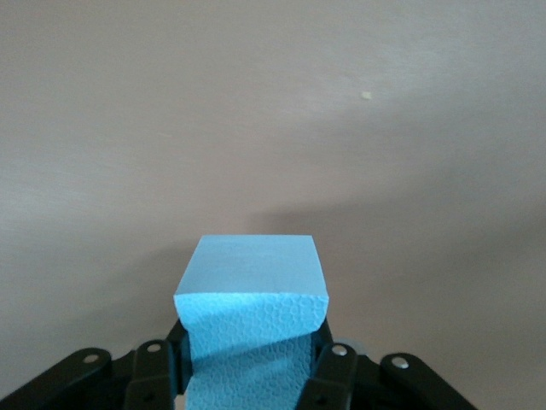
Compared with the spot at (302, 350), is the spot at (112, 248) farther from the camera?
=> Yes
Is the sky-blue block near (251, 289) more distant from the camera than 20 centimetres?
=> No
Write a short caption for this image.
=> A pale blue block gripped between two black robotic fingers.
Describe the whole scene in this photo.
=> A light blue block with a bumpy, foam-like front is held between two black gripper fingers at the bottom of the view. Behind it is a plain greyish-beige surface with soft shadows and a small pale speck near the upper right.
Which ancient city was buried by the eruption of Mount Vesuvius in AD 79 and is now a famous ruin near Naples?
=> Pompeii
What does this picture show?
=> It shows a black gripper holding a light blue textured block in front of a plain greyish surface.
